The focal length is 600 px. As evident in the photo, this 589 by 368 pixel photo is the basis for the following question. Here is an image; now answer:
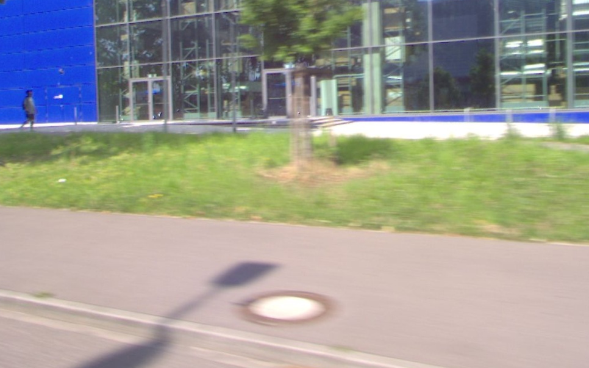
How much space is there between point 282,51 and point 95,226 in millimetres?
4409

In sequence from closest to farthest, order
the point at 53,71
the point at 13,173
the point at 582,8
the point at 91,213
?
the point at 91,213 < the point at 13,173 < the point at 582,8 < the point at 53,71

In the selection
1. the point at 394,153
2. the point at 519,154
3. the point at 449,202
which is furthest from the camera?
the point at 394,153

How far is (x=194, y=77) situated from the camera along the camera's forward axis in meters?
46.5

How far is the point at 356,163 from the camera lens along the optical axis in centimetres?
1211

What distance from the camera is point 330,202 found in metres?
7.68

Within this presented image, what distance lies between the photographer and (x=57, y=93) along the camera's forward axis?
3381cm

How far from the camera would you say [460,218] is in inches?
283

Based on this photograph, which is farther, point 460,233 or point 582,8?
point 582,8

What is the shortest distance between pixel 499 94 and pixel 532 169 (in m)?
15.5

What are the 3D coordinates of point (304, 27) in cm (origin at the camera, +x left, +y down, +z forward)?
(-17, -248, 975)

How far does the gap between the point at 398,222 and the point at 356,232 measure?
0.53 m

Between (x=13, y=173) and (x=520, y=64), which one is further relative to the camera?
(x=520, y=64)

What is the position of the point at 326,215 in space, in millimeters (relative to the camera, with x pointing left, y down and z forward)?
(-399, 375, 7647)

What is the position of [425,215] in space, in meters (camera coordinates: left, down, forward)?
(-1.58, 0.36, 7.36)

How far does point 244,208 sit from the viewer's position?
811 centimetres

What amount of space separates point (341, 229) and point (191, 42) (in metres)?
36.1

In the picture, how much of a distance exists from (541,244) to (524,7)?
2015 centimetres

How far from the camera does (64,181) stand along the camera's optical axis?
10.8 m

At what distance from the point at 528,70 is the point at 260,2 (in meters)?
17.5

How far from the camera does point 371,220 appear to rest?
7.30 m

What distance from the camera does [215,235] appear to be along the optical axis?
23.2 feet

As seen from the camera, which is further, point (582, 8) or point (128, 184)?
point (582, 8)
